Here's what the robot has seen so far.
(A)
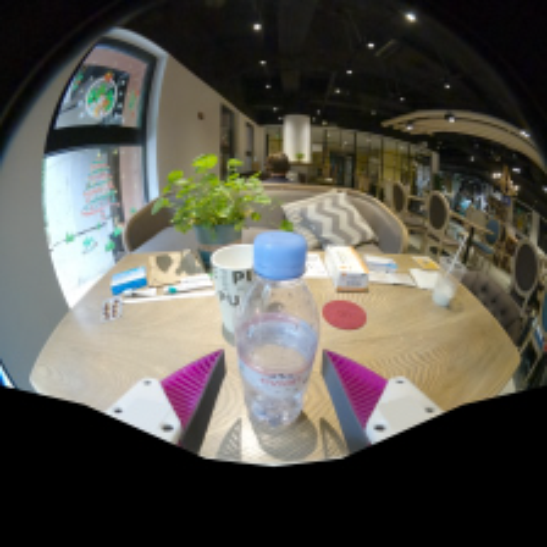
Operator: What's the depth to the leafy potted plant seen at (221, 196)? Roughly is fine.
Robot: About 48 centimetres from the camera.
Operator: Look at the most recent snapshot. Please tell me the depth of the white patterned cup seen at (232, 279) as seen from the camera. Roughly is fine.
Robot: The white patterned cup seen at (232, 279) sits about 29 centimetres away.
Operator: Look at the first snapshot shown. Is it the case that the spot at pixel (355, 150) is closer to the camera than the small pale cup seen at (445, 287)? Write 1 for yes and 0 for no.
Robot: 0
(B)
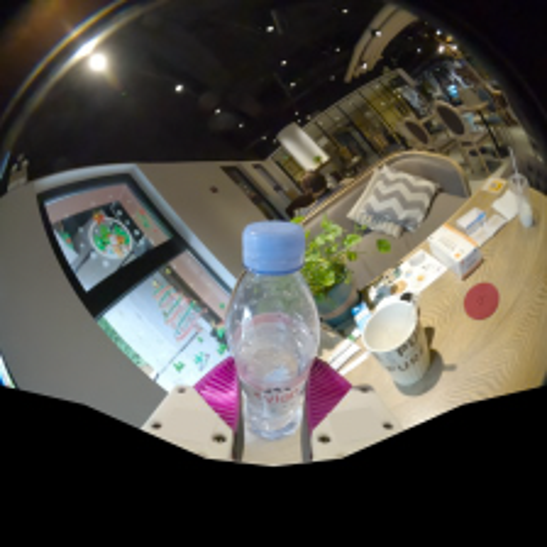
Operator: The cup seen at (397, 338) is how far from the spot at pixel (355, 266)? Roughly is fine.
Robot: Estimated: 95 centimetres.
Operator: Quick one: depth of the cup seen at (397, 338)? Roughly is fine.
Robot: Around 28 centimetres.
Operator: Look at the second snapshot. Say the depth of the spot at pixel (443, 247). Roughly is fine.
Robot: It's roughly 37 centimetres from the lens.
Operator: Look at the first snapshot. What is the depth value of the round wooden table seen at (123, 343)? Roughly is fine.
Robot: Around 29 centimetres.
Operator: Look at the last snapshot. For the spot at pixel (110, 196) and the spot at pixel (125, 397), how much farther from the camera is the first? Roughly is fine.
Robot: 67 centimetres, approximately.
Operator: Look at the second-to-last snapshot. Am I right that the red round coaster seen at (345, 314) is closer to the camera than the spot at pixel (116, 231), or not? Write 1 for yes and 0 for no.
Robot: 1
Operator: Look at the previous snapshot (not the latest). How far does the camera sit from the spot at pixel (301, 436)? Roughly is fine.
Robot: Looks like 19 centimetres.
